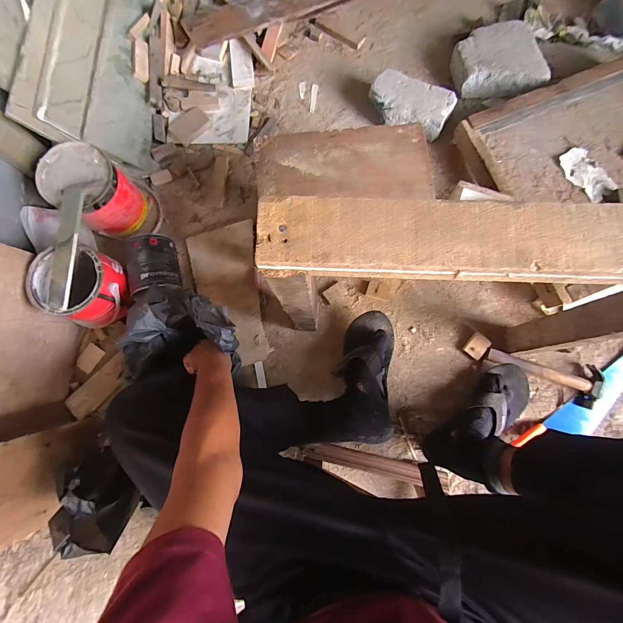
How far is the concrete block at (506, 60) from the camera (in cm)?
82.5
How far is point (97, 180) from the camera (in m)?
0.66
